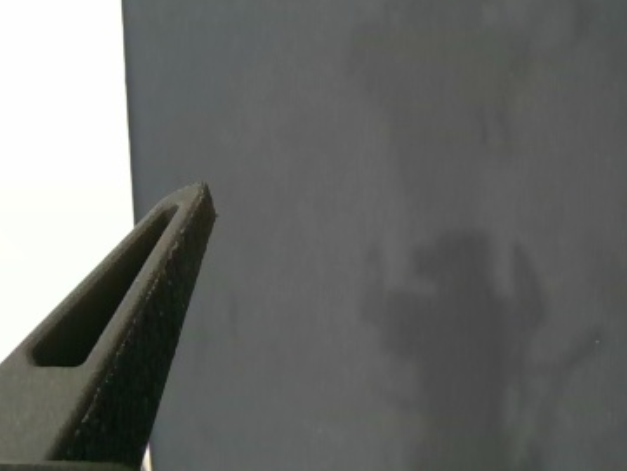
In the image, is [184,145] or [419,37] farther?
[184,145]

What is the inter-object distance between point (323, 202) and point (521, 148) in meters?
0.151

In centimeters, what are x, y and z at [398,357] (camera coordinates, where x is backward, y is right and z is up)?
(-42.0, 6.5, -9.1)

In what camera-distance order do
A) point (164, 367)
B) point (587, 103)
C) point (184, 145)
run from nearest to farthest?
1. point (164, 367)
2. point (587, 103)
3. point (184, 145)

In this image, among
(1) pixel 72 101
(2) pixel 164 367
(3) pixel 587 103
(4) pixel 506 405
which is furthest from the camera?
(1) pixel 72 101

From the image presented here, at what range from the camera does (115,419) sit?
0.274 feet

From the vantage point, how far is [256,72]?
0.435 m

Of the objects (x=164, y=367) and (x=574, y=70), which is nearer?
(x=164, y=367)

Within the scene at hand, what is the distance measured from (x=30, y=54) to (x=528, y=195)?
42.0 centimetres

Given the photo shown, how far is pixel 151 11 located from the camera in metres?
0.453

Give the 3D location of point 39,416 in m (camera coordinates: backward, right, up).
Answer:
(-0.075, -0.034, -0.023)

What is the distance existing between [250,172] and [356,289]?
0.395ft

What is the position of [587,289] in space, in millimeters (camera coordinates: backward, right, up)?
(-382, 196, -39)

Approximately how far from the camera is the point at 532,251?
1.283ft

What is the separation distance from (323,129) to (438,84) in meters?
0.091

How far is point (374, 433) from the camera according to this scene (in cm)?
42.7

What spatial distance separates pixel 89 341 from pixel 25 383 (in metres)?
0.014

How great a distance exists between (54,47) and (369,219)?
29.9cm

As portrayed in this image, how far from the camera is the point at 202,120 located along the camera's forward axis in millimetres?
448

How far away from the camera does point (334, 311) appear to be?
0.431 metres

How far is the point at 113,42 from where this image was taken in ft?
1.551

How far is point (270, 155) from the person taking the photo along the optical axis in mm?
436

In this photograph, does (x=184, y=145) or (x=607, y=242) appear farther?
(x=184, y=145)
